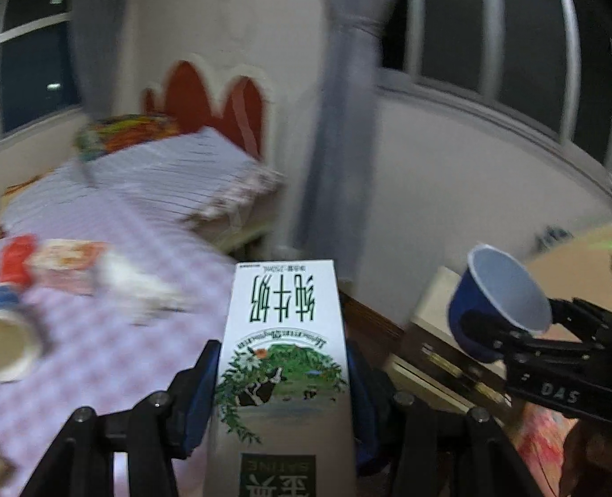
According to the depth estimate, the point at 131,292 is 216 millimetres from the camera.
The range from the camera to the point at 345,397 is 88 millimetres.
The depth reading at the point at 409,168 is 820 millimetres.
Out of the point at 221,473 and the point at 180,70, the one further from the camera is the point at 180,70.
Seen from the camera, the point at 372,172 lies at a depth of 905 millimetres.
